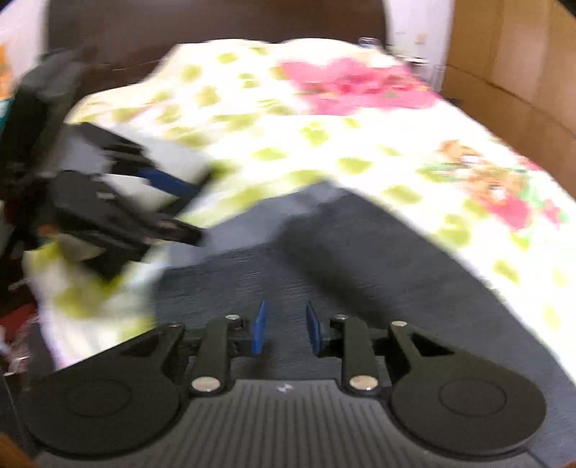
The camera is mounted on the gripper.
Q: Which is closest to the camera between the pants @ [360, 259] and the surface at [494, 117]?
A: The pants @ [360, 259]
Q: Which is more close to camera, the surface at [480, 121] or the surface at [199, 312]?
A: The surface at [199, 312]
Q: What depth does the camera see the surface at [387, 169] at? [millimeters]
A: About 453 mm
Q: Which of these is closer to the viewer: the surface at [96, 74] or the surface at [248, 306]?
A: The surface at [248, 306]
Q: Depth reading at the surface at [293, 361]? [millimeters]
A: About 205 mm
Q: Please estimate how far the pants @ [360, 259] lies from the surface at [387, 169]. [millimeters]
A: About 251 mm
